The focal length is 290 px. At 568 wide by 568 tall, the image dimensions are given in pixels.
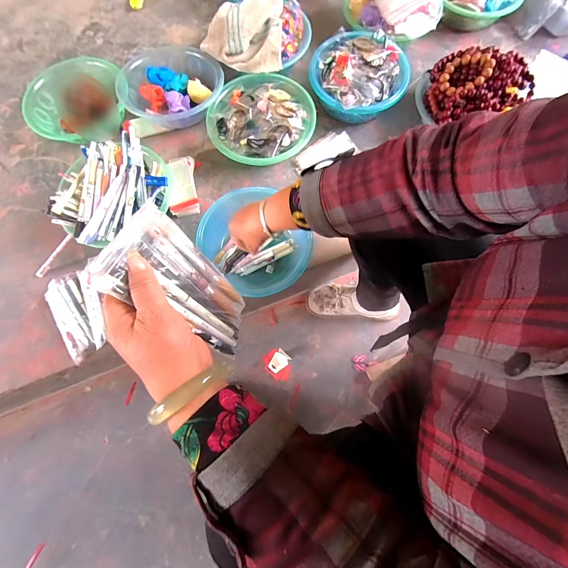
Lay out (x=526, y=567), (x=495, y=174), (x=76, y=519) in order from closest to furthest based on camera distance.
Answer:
1. (x=526, y=567)
2. (x=495, y=174)
3. (x=76, y=519)

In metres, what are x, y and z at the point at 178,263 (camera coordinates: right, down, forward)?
(-0.101, -0.020, 0.281)

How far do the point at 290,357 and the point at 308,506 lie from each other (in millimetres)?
543

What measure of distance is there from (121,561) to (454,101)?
3.945 ft

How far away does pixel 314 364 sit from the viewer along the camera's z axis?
76.0 centimetres

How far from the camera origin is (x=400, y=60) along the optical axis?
2.242 feet

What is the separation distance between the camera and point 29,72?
0.818m

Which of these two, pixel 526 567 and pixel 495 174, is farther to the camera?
pixel 495 174

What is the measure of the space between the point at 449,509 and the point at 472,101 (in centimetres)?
70.5

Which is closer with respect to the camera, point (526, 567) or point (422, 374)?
point (526, 567)

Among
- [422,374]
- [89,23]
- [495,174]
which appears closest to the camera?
[495,174]

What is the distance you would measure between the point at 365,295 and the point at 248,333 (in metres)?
0.315

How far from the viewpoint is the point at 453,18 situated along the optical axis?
75.8 centimetres

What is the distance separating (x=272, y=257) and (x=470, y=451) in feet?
1.567

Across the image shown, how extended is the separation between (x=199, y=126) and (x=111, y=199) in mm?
308

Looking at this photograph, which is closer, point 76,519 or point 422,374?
point 422,374

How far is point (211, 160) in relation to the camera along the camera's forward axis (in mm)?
708

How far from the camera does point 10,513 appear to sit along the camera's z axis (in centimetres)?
68.3

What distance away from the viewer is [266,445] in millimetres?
222

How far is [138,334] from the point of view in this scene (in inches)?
8.78

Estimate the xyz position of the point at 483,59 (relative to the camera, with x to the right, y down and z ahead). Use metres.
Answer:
(0.391, -0.440, 0.577)

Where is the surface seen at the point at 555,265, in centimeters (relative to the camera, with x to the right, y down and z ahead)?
(18.0, -1.2, 19.5)

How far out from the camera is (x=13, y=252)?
661mm
